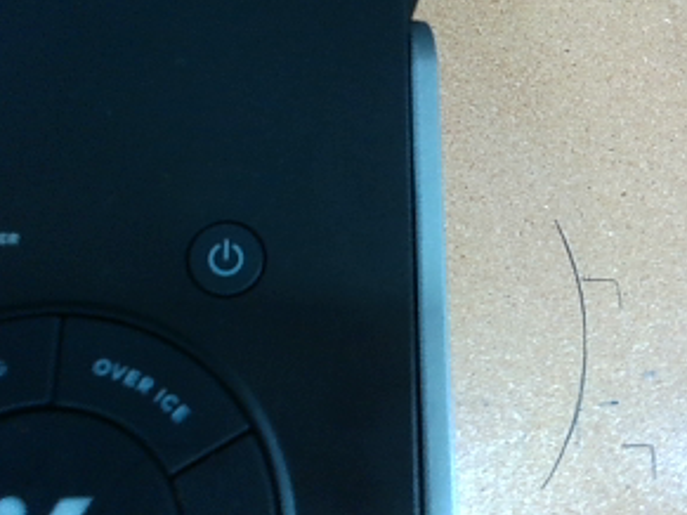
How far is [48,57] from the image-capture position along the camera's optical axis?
119 millimetres

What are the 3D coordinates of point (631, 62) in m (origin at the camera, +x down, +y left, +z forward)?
(-0.129, -0.190, 0.480)

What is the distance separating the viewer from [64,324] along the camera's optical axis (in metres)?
0.108

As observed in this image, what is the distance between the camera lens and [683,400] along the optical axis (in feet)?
1.420

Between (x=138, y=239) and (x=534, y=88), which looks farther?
(x=534, y=88)

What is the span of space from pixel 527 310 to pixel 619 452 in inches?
3.75

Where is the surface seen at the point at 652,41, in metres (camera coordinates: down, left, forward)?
(-0.144, -0.206, 0.485)

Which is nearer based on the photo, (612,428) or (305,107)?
(305,107)

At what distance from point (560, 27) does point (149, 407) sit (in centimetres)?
44.7

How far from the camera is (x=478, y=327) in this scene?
42.8cm

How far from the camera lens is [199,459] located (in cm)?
10.5

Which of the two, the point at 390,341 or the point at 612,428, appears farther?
the point at 612,428

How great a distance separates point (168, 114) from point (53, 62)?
0.020 m

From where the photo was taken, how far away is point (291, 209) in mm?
117

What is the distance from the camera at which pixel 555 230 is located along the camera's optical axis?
44.8 centimetres

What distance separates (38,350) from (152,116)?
41mm

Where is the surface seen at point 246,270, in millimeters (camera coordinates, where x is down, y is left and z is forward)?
(2, 15, 113)

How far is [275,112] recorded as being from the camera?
12.1 cm

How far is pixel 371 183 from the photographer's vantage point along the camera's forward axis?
120 mm

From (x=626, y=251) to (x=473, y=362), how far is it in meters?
0.122
